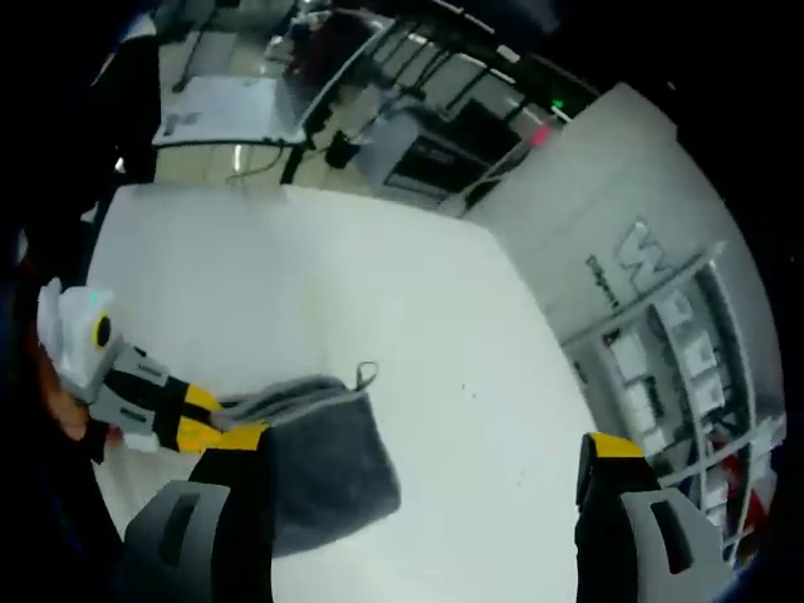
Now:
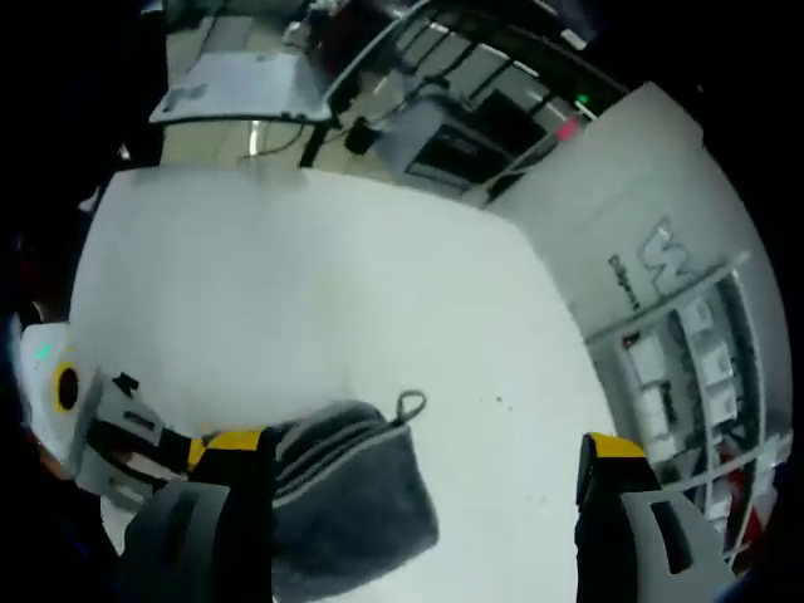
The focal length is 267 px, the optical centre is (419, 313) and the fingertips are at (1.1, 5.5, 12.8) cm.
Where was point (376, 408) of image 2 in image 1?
[341, 381]
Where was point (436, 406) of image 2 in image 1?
[406, 389]
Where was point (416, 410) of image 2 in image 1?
[372, 377]
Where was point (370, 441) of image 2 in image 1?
[331, 399]
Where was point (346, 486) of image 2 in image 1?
[311, 436]
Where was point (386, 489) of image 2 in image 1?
[349, 446]
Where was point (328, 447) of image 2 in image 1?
[295, 403]
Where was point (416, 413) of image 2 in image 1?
[372, 380]
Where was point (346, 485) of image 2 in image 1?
[311, 434]
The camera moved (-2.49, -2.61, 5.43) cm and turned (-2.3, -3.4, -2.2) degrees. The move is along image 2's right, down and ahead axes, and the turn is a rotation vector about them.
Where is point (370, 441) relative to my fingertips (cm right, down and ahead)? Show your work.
In image 1: (331, 399)
Lens distortion: too large to triangulate
Depth: about 22.0 cm
Right of the camera: about -4.5 cm
Down from the camera: about 11.7 cm
From the fingertips = (right, down, depth) - fingertips = (-4.5, 11.7, 22.0) - (1.1, 5.5, 12.8) = (-5.6, 6.2, 9.2) cm
Between the fingers? no
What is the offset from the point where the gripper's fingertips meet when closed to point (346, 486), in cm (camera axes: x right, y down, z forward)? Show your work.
In image 1: (311, 436)
Lens distortion: too large to triangulate
Depth: about 18.8 cm
Right of the camera: about -6.3 cm
Down from the camera: about 15.0 cm
From the fingertips = (right, down, depth) - fingertips = (-6.3, 15.0, 18.8) - (1.1, 5.5, 12.8) = (-7.4, 9.5, 6.0) cm
Between the fingers? no
